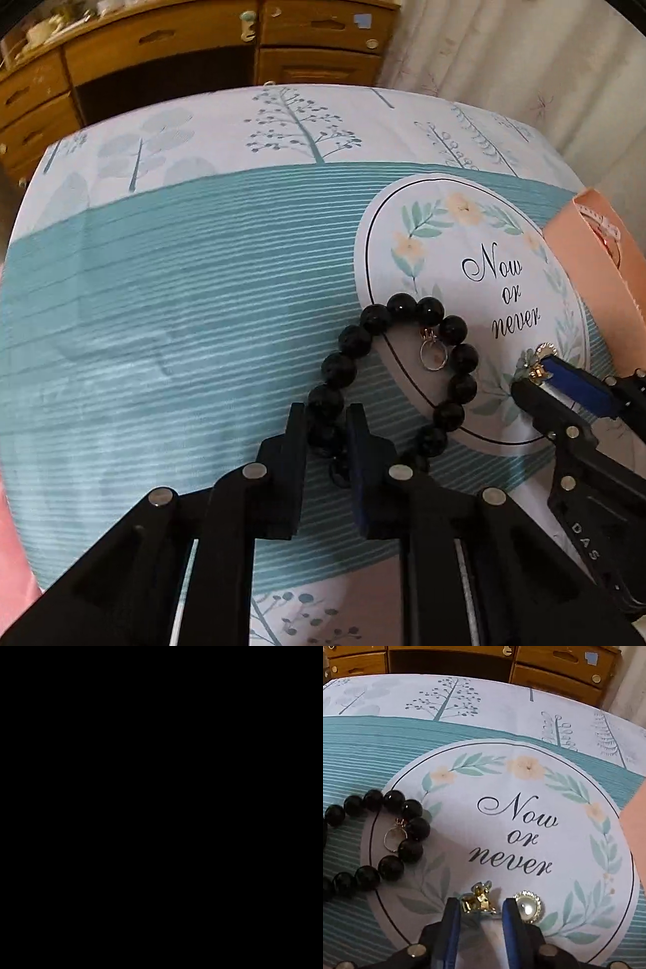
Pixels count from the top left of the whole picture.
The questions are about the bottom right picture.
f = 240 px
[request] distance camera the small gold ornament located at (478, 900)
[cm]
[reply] 12.3 centimeters
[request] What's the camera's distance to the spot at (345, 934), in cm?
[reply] 10.4 centimeters
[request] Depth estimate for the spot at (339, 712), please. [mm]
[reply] 241 millimeters
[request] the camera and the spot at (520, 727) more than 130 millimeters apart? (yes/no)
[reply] yes
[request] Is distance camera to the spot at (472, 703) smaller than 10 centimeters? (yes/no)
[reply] no
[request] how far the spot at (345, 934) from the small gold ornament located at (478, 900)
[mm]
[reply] 81 millimeters
